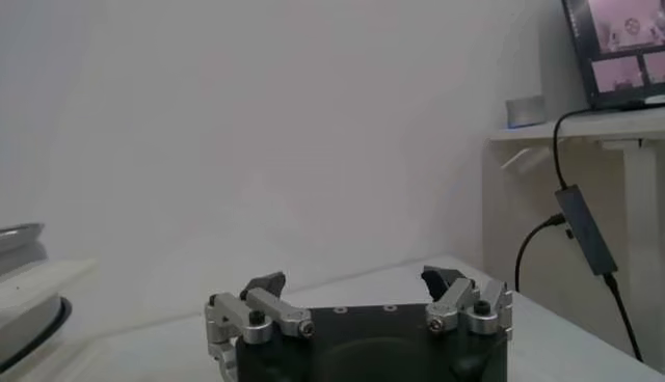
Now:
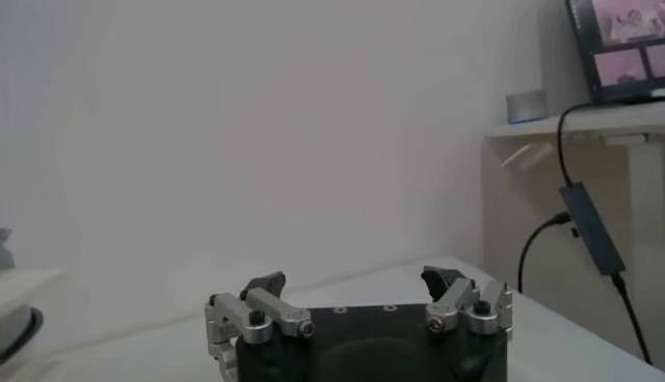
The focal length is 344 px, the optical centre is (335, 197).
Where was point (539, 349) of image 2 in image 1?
[532, 344]
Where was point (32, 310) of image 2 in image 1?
[62, 300]
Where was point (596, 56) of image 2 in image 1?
[594, 63]
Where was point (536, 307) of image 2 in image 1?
[531, 305]
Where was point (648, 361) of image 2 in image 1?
[640, 359]
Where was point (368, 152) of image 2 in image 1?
[371, 153]
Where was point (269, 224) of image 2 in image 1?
[274, 223]
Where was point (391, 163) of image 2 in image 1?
[393, 165]
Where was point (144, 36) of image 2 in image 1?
[157, 40]
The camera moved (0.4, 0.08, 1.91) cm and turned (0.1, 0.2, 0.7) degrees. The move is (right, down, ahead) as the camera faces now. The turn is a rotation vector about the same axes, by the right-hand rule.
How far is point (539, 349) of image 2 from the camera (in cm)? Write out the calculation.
Match in image 1: (532, 344)
Lens distortion: small
Without the rotation = (532, 344) rotated by (-0.1, -0.2, -0.7) degrees = (532, 342)
Parallax in x = 532 - 539 = -7 px, too small to triangulate
Depth by eye ≈ 34.0 cm
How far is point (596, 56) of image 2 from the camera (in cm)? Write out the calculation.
Match in image 1: (594, 63)
Lens distortion: small
Without the rotation = (594, 63) rotated by (-0.1, -0.2, -0.7) degrees = (590, 61)
Parallax in x = 590 - 596 = -6 px, too small to triangulate
Depth by eye ≈ 57.9 cm
